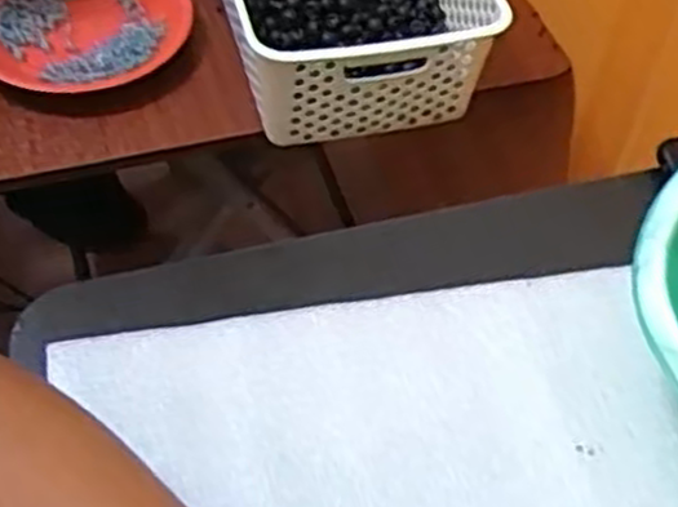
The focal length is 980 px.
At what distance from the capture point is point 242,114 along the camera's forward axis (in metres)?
0.837

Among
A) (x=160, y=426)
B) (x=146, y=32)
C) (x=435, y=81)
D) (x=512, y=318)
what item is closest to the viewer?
(x=160, y=426)

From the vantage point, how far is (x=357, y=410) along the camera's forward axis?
0.406m

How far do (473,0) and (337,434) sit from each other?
50.6 cm

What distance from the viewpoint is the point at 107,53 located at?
0.845 metres

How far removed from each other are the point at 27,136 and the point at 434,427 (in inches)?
21.17

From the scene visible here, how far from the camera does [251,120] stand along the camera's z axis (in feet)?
2.729

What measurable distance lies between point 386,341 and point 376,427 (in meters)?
0.042

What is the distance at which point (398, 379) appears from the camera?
16.46 inches

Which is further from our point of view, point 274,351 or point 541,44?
point 541,44

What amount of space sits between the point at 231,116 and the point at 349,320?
43.8 cm

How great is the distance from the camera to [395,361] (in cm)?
42.3

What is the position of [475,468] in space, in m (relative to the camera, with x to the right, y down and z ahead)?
(0.054, 0.085, 0.392)

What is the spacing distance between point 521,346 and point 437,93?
398 millimetres

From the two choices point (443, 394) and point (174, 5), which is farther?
point (174, 5)

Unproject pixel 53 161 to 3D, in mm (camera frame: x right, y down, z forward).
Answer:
(-234, -75, 799)

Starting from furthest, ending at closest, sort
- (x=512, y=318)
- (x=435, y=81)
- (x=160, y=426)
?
(x=435, y=81)
(x=512, y=318)
(x=160, y=426)

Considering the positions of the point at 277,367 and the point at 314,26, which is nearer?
the point at 277,367

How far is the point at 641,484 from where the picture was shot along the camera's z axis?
0.393 metres

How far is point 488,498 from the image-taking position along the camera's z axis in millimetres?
384

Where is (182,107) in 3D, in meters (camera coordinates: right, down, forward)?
(-0.135, -0.126, 0.839)

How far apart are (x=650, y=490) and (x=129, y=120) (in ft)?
1.837

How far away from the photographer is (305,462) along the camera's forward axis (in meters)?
0.390
